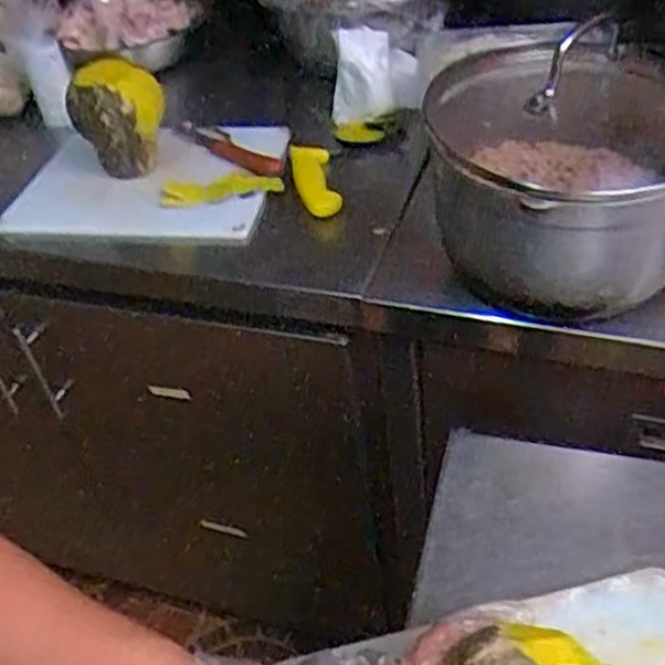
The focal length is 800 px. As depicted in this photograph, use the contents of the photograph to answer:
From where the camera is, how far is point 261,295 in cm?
75.6

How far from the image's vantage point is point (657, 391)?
668 millimetres

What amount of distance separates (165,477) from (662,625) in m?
0.621

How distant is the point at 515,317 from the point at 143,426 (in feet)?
1.528

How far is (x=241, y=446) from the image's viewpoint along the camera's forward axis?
900 millimetres

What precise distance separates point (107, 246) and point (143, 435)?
9.20 inches

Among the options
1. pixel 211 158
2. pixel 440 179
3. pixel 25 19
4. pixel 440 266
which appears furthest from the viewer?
pixel 25 19

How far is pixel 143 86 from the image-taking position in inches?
31.61

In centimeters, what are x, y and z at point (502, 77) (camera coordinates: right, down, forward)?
(14.9, -22.5, 69.9)

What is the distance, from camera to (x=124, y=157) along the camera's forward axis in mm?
842

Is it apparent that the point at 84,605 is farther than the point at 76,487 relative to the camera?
No

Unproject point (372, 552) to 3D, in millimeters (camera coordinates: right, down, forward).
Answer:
(45, 246, 896)

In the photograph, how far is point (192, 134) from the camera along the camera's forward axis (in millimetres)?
904

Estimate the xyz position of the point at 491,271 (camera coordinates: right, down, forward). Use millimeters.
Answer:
(129, -50, 649)

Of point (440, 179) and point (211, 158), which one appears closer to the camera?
point (440, 179)

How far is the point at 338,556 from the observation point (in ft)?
3.000

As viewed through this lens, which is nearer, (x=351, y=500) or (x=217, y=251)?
(x=217, y=251)

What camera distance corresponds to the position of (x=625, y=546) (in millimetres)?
517

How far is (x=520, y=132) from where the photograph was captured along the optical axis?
70.7 centimetres

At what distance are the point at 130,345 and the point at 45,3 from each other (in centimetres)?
45.9

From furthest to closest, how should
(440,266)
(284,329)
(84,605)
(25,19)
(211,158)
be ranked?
(25,19), (211,158), (284,329), (440,266), (84,605)

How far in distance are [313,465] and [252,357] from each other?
0.492 ft

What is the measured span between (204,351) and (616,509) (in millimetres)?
449
